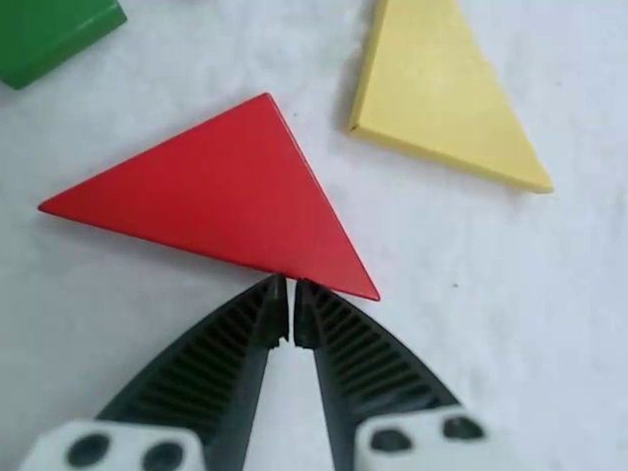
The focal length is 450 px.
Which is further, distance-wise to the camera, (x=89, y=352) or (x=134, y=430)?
(x=89, y=352)

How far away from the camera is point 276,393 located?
0.137m

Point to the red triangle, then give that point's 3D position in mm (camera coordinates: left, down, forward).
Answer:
[215, 197], at (27, -10, 125)

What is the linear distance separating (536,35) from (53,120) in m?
0.158

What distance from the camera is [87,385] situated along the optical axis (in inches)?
4.98

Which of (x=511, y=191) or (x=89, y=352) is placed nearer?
(x=89, y=352)

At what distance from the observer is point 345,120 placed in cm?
14.3

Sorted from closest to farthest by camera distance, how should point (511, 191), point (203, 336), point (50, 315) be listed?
point (203, 336) → point (50, 315) → point (511, 191)

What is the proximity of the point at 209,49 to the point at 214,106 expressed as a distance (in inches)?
0.67

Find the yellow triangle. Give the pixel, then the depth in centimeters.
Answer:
(443, 98), 13.9 centimeters

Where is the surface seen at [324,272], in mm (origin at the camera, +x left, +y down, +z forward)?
(-3, 11, 132)

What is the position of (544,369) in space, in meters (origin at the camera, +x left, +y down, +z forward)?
(-0.078, 0.045, 0.155)

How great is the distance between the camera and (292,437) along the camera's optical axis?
13.8 cm

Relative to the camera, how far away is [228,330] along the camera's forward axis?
109 millimetres

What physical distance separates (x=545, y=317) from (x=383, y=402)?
0.318ft

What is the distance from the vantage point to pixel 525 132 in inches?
6.12

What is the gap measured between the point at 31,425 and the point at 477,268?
14.1 cm

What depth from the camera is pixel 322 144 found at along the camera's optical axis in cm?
14.2

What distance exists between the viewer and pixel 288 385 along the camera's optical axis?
0.138 meters
